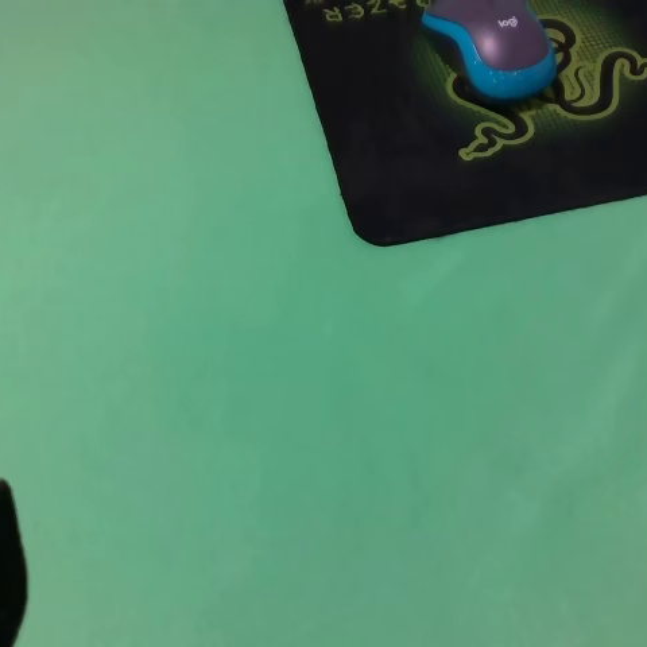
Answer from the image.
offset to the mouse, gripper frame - right 95mm, up 41mm and forward 404mm
